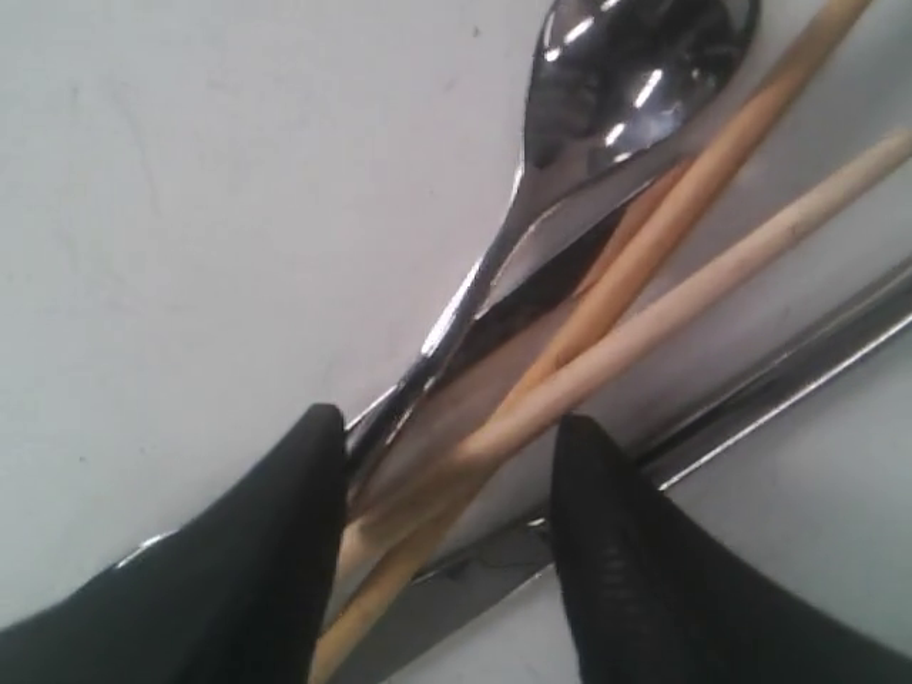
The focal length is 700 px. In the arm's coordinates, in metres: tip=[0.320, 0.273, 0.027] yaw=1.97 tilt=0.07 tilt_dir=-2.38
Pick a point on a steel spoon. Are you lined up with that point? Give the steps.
Steel spoon: at (629, 70)
Spot straight below the gripper: (450, 501)
Gap right in the image ≈ 0.026 m
Gap up in the image ≈ 0.072 m
Image right, in the arm's axes = (cos(yaw), sin(yaw)) = (cos(1.97), sin(1.97)) = (-0.389, 0.921)
Image up, in the arm's axes = (-sin(yaw), cos(yaw)) = (-0.921, -0.389)
Move = gap right × image right + gap up × image up = 0.026 × (-0.389, 0.921) + 0.072 × (-0.921, -0.389) = (-0.076, -0.004) m
Goal = tip + move = (0.320, 0.273) + (-0.076, -0.004) = (0.244, 0.269) m
Distance to move = √((-0.076)² + (-0.004)²) = 0.076 m
Lined up (within 0.02 m)? 0.076 ≥ 0.02, so no
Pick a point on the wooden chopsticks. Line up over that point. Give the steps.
Wooden chopsticks: at (670, 228)
Spot straight below the gripper: (450, 501)
Gap right in the image ≈ 0.034 m
Gap up in the image ≈ 0.047 m
Image right, in the arm's axes = (cos(yaw), sin(yaw)) = (cos(1.97), sin(1.97)) = (-0.389, 0.921)
Image up, in the arm's axes = (-sin(yaw), cos(yaw)) = (-0.921, -0.389)
Move = gap right × image right + gap up × image up = 0.034 × (-0.389, 0.921) + 0.047 × (-0.921, -0.389) = (-0.057, 0.013) m
Goal = tip + move = (0.320, 0.273) + (-0.057, 0.013) = (0.263, 0.286) m
Distance to move = √((-0.057)² + 0.013²) = 0.058 m
Lined up already (within 0.02 m)? 0.058 ≥ 0.02, so no
